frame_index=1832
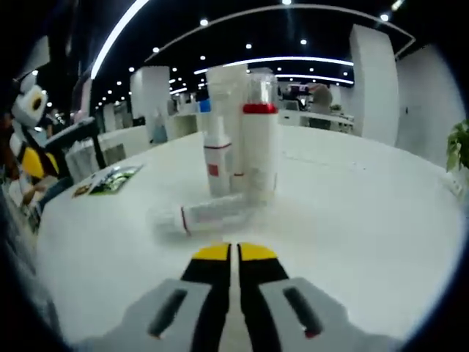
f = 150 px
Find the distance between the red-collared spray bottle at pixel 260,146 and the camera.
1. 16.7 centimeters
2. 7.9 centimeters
1
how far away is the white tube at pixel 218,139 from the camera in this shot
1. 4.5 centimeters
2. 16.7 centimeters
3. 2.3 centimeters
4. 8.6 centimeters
2
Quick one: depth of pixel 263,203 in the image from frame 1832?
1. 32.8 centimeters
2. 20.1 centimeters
2
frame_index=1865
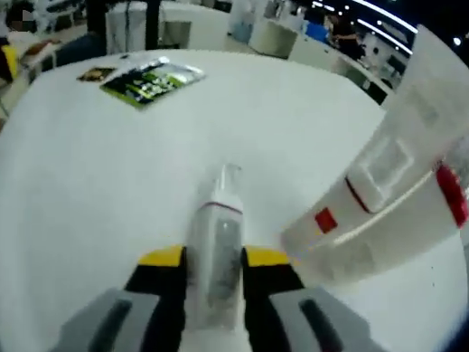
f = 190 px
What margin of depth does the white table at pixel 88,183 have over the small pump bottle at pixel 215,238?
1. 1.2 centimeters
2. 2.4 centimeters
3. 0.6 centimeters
2
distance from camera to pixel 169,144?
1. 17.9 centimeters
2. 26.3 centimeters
1
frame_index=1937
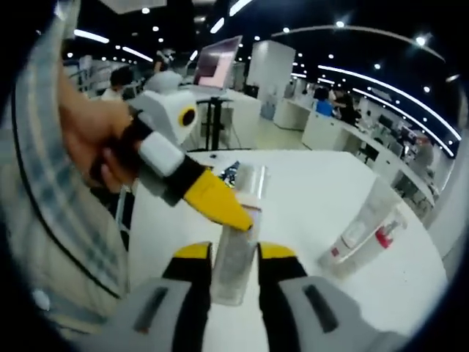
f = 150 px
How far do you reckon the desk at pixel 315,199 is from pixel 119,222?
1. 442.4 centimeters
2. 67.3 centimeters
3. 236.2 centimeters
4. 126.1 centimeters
2
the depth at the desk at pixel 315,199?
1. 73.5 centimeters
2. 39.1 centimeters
2
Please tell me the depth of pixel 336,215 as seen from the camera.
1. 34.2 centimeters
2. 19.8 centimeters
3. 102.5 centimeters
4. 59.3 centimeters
1
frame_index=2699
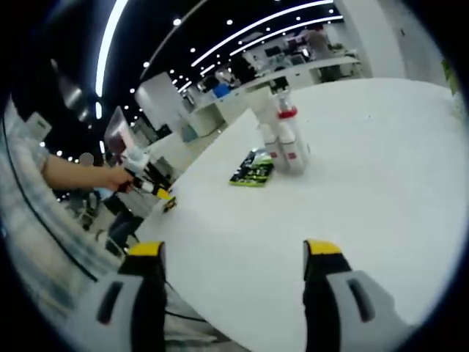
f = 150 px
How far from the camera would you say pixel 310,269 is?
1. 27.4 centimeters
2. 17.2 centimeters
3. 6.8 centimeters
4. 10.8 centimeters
3
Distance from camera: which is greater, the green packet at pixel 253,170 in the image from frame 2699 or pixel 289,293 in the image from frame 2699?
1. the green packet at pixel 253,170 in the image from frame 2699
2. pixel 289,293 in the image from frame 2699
1
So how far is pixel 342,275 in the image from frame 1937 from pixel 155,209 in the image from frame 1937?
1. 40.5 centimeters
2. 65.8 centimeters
1
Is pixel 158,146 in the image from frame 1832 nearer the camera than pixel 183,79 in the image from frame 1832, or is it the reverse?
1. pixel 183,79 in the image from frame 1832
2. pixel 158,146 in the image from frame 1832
2
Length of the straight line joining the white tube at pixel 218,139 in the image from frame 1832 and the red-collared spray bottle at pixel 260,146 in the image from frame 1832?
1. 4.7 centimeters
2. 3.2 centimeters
1
